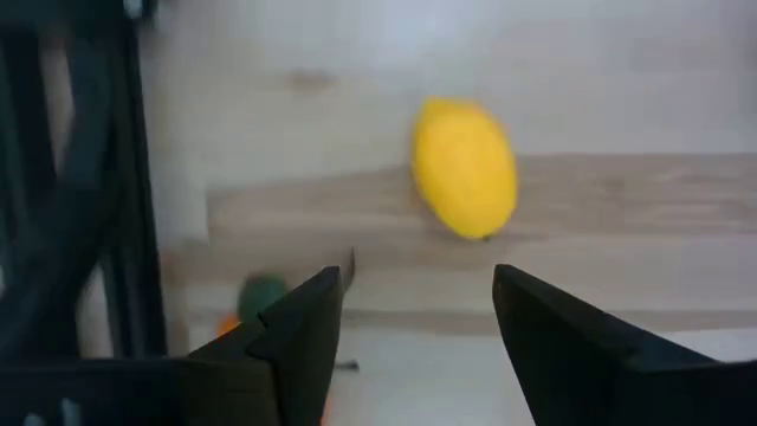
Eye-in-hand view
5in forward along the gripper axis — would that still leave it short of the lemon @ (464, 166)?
No
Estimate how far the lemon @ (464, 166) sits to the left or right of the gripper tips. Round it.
Right 1in
